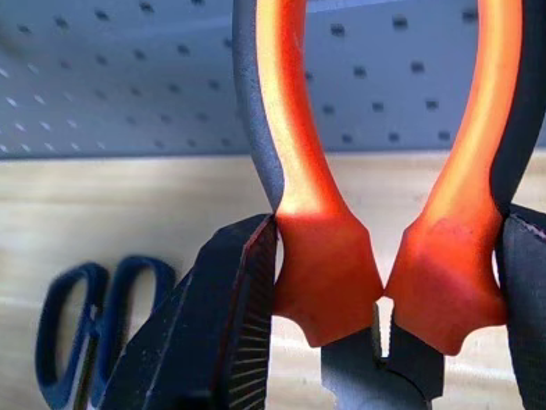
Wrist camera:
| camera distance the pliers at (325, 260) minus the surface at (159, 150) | -256 millimeters. |
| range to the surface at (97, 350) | 290 millimeters. |
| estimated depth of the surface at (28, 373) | 328 millimeters. |
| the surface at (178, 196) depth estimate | 331 millimeters. |
